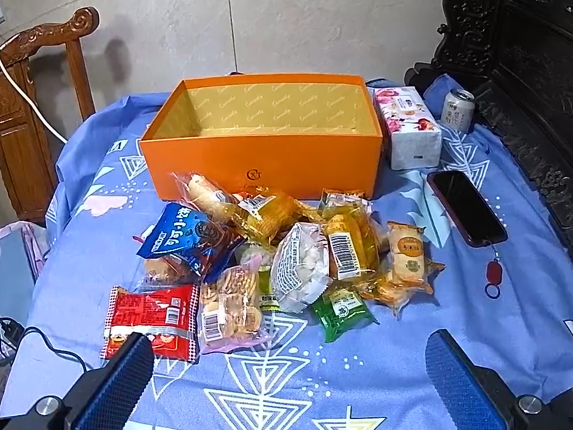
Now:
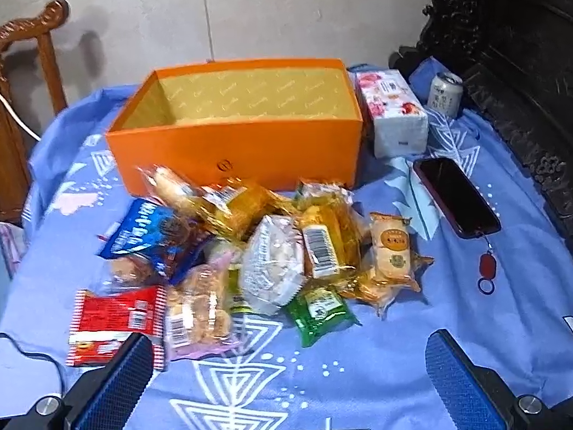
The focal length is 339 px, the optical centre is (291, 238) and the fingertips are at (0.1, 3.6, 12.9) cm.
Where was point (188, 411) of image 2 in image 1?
[220, 399]
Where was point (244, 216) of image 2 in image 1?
[274, 222]
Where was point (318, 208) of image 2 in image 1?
[342, 217]
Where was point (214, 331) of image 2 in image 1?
[246, 327]
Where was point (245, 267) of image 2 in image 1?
[276, 269]
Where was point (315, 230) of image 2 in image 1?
[340, 237]
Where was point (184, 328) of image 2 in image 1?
[218, 323]
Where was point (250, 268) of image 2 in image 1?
[281, 270]
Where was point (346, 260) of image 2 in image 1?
[366, 264]
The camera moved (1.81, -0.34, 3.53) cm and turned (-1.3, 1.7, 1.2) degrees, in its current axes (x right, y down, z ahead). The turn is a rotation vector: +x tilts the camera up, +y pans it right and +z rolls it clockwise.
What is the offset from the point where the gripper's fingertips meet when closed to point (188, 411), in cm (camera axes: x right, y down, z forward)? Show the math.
In image 1: (220, 399)
Lens distortion: too large to triangulate
Depth: about 27.7 cm
Right of the camera: about -9.6 cm
Down from the camera: about 16.1 cm
Offset = (right, down, depth) - fingertips = (-9.6, 16.1, 27.7) - (0.1, 3.6, 12.9) = (-9.7, 12.5, 14.8) cm
Between the fingers? no
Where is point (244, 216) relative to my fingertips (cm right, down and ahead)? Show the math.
In image 1: (274, 222)
Lens distortion: small
Without the rotation = (274, 222) rotated by (1.3, -1.7, -1.2) degrees = (263, 215)
Parallax in x = 263 - 244 = 19 px
Pixels from centre = 263 - 291 = -28 px
Depth = (focal length * move right - pixels from centre * move ahead) / parallax = (339 * 1.81 - (-28) * 3.53) / 19 = (613.59 - (-98.84)) / 19 = 712.43 / 19 = 37.5 cm
Right of the camera = (x - centre x) * depth / focal length = (244 - 291) * 37.5 / 339 = -5.2 cm
Down from the camera = (y - centre y) * depth / focal length = (216 - 238) * 37.5 / 339 = -2.4 cm
Offset = (right, down, depth) - fingertips = (-5.2, -2.4, 37.5) - (0.1, 3.6, 12.9) = (-5.3, -6.0, 24.6) cm
Between the fingers? no
